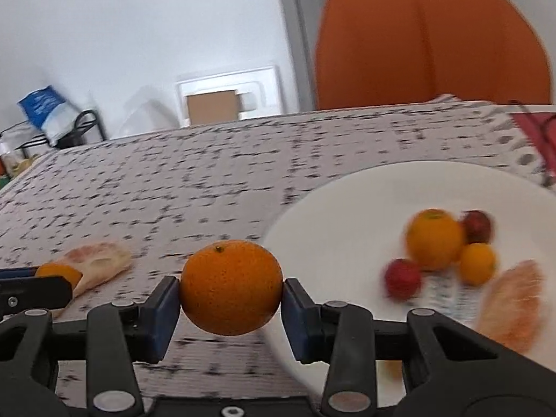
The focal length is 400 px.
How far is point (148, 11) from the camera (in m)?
1.68
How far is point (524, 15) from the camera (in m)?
1.02
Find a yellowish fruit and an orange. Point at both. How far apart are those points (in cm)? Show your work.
Yellowish fruit: at (479, 263), depth ≈ 19.3 cm
Orange: at (231, 280), depth ≈ 12.1 cm
Offset in the image plane ≈ 14.0 cm
Depth offset = 19.3 - 12.1 = 7.2 cm
Total distance = √(offset in the image plane² + depth offset²) = √(14.0² + 7.2²) = 15.7 cm
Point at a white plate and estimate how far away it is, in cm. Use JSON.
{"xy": [336, 238], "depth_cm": 25.4}
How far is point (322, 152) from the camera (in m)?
0.40
